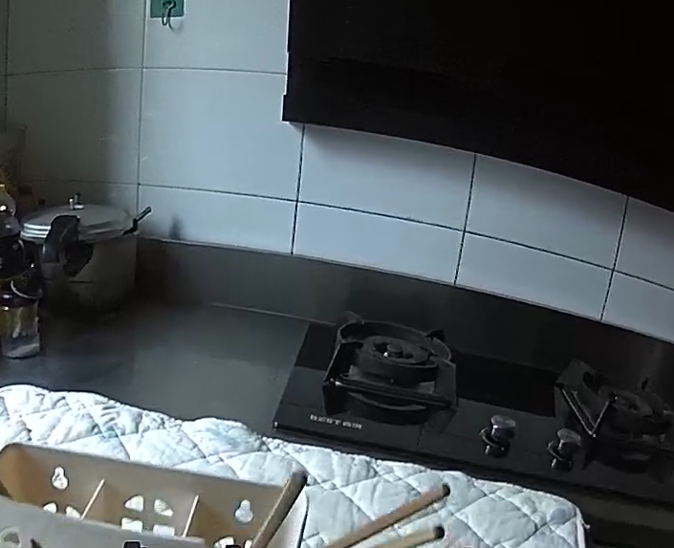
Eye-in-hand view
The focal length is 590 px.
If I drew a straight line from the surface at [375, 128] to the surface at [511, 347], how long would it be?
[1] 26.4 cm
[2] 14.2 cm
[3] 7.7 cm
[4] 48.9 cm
[4]

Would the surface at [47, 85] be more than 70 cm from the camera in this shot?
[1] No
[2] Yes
[2]

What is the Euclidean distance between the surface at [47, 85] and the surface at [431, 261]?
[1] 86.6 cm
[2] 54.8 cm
[1]

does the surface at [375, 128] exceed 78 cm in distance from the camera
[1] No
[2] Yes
[2]

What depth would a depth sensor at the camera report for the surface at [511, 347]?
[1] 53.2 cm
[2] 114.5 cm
[2]

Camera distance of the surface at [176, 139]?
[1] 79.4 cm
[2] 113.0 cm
[2]

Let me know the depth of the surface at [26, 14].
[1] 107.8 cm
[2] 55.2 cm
[1]

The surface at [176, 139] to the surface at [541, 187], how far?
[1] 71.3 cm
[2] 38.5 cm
[1]

